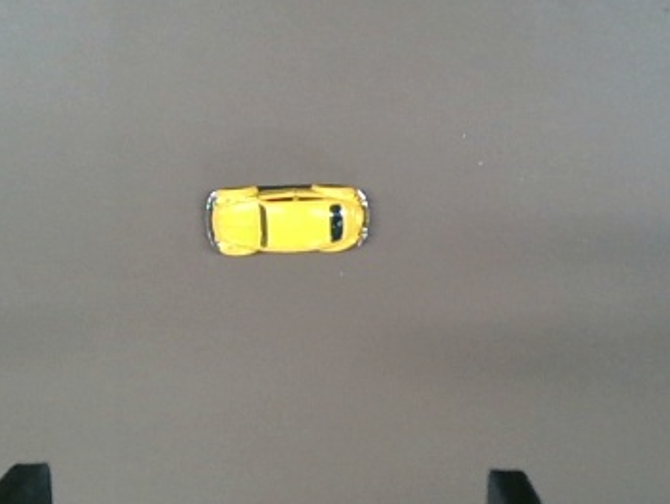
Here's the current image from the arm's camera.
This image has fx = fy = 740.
Compute the depth of the point at x=559, y=487 in camera coordinates. Use a full sentence.
The point at x=559, y=487 appears at a camera distance of 58.9 centimetres.
depth from camera for the point at x=67, y=217
Use a full sentence.
From the look of it, the point at x=67, y=217 is 52.5 centimetres from the camera.
How far away from the viewer does the point at x=100, y=443 sit? Use a full sentence.
Relative to the camera, the point at x=100, y=443 sits at a depth of 56.5 centimetres.
please estimate depth for the point at x=515, y=209
Use a full sentence.
The point at x=515, y=209 appears at a camera distance of 53.7 centimetres.
Could you estimate how far the point at x=433, y=46 is from the camera? Use a full sentence.
In this image, the depth of the point at x=433, y=46 is roughly 50.8 centimetres.
I'd like the distance from the camera to the point at x=598, y=165. Use a full sentence.
From the lens, the point at x=598, y=165 is about 53.2 centimetres away.
